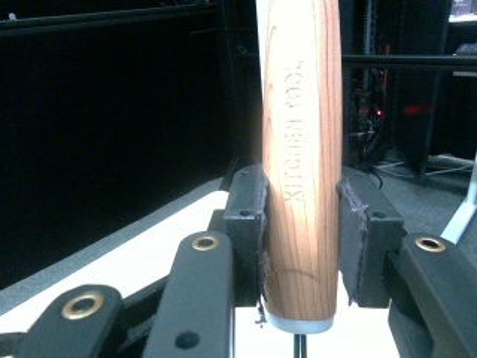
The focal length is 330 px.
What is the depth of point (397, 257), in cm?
7.4
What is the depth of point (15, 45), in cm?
94.0
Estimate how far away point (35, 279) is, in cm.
120.2
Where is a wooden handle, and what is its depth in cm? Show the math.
Location: (303, 51)
Edge pixels: (263, 160), (340, 160)
Size in the image = 340 - 263 = 77 px
Real size ≈ 2.2 cm
Depth = focal length · real size / size in the image = 330 · 2.2 / 77 = 9.4 cm
